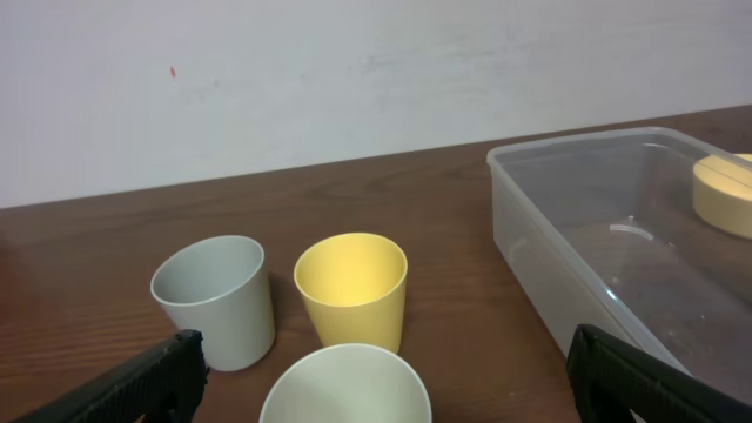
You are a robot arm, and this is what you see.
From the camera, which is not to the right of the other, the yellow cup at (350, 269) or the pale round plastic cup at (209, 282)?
the pale round plastic cup
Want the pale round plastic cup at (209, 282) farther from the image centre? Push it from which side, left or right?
right
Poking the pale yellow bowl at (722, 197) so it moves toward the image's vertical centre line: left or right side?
right
